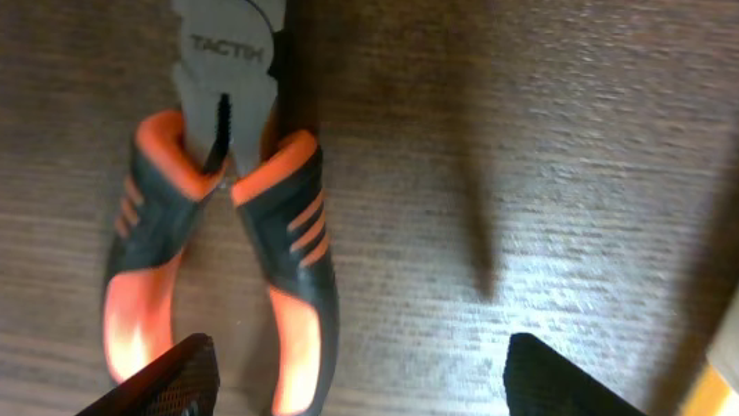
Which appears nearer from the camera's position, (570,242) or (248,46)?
(248,46)

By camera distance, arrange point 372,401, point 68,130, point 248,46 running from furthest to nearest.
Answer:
point 372,401, point 68,130, point 248,46

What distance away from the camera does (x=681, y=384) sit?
4.61 inches

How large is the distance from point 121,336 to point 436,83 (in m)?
0.09

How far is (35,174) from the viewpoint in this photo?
0.10 metres

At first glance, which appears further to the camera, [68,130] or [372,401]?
[372,401]

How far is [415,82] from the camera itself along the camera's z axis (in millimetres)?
88

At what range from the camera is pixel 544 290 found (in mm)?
107

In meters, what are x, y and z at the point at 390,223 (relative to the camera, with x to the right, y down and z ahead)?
(0.005, 0.003, 0.102)

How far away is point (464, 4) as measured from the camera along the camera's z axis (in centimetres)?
8.1

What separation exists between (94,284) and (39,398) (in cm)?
5.2

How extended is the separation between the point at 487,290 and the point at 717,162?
0.05m

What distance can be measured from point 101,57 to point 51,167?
0.03m

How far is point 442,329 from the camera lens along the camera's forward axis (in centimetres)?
11.3

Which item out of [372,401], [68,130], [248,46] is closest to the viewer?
[248,46]

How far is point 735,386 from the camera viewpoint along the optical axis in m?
0.10

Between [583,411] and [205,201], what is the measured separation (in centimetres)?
7.3

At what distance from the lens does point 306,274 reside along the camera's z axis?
0.291ft

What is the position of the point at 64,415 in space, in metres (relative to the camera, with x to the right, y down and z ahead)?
(-0.094, 0.064, 0.135)

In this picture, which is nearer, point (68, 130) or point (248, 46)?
point (248, 46)

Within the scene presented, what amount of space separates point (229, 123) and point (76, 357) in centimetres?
9.2

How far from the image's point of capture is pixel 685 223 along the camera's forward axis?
98 millimetres

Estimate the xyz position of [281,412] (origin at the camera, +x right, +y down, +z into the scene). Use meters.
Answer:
(-0.021, 0.048, 0.106)
